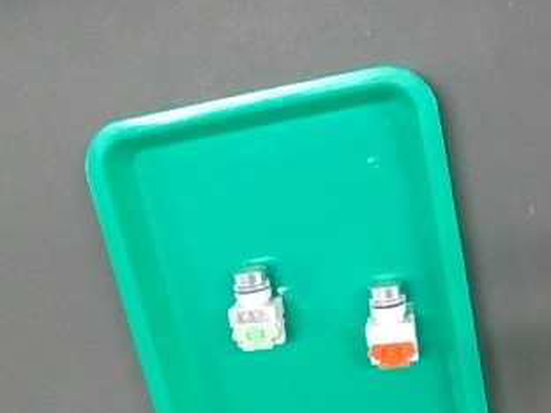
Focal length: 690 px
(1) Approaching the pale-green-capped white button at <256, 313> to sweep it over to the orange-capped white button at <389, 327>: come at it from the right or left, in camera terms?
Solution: left
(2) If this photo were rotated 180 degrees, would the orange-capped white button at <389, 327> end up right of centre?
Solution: no
